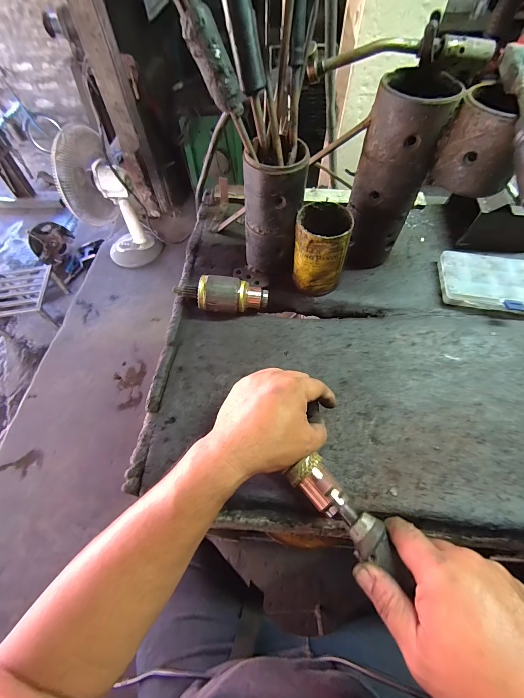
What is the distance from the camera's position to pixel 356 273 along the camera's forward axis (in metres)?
0.50

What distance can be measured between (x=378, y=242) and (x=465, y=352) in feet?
0.67

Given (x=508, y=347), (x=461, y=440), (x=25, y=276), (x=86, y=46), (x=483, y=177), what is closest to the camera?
(x=483, y=177)

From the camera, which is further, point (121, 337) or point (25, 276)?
point (25, 276)

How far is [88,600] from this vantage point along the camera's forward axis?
0.25 metres

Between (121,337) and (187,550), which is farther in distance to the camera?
(121,337)

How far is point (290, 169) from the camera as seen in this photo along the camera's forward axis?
0.35 meters

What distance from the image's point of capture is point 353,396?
405 mm

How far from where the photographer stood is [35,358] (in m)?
1.71

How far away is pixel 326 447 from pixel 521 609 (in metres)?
0.20

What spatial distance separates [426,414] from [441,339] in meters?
0.12

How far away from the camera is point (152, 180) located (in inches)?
70.52

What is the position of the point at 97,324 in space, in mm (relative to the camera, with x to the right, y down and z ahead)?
(-810, -120, 1483)

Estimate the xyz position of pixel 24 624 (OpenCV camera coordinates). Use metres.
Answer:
(-0.197, 0.229, 0.250)

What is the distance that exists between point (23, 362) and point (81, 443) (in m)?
0.85

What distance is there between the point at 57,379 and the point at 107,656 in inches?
52.89

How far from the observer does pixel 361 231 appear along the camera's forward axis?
0.45m

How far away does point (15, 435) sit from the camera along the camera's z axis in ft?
3.95

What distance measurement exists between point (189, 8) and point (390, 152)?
9.58 inches

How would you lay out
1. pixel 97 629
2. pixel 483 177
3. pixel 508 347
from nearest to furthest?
pixel 97 629, pixel 483 177, pixel 508 347

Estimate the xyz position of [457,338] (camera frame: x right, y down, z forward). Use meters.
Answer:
(0.283, -0.016, 0.436)

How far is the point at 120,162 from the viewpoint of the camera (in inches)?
68.36

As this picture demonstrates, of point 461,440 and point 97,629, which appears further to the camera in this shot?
point 461,440
